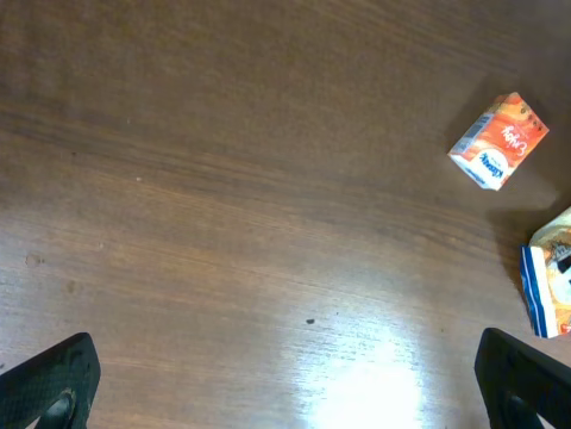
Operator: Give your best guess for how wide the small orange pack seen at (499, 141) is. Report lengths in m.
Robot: Best guess: 0.06 metres.
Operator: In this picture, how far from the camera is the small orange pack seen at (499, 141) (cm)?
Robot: 35 centimetres from the camera.
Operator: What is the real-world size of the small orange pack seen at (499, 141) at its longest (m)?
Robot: It comes to about 0.08 metres.
